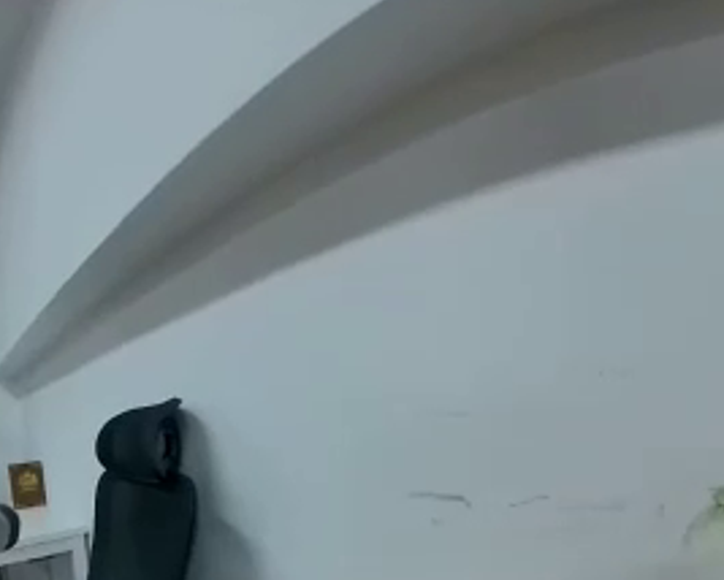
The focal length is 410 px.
Please report the distance between the lens and point (12, 405). Reply in plain English. The estimated depth of point (12, 405) from the camera is 66.6 inches.
When you look at this photo, can you tell me which of the two, point (28, 313) or point (576, 410), is positioned farther away from the camera that took it? Reply in plain English. Depth comparison of point (28, 313) and point (576, 410): the farther is point (28, 313).
How far would I have to move to get from point (256, 215) to point (12, 405) in a straight line? Reply in plain English. The distance separating point (256, 215) and point (12, 405) is roughly 83.1 inches.
quick check: point (462, 464) or point (256, 215) closer to cam? Reply in plain English. Between point (462, 464) and point (256, 215), the lens is nearest to point (462, 464).
What distance is point (329, 361) from the camera at? Reply in plain English. From where the picture was taken, point (329, 361) is about 23.5 inches away.
